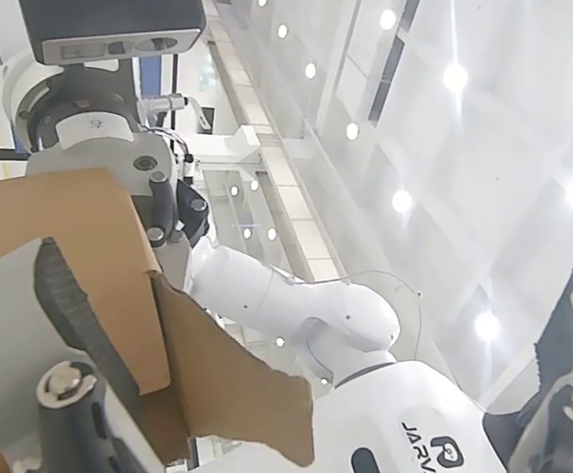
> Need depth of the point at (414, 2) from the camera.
551.5 cm
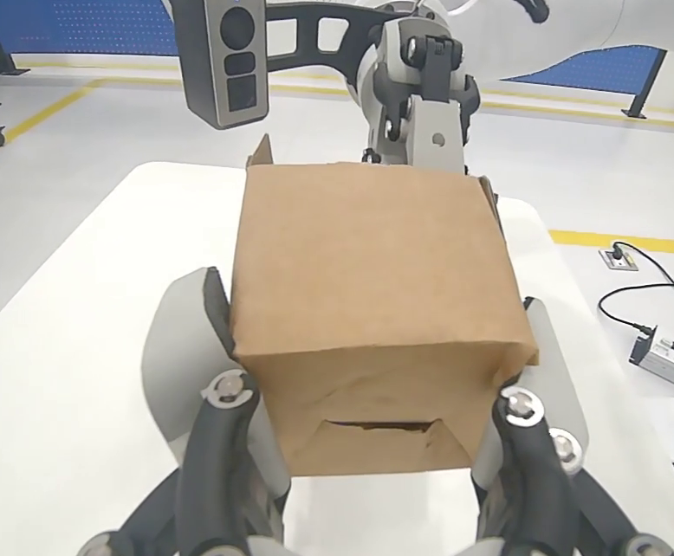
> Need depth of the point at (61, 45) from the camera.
293.5 cm
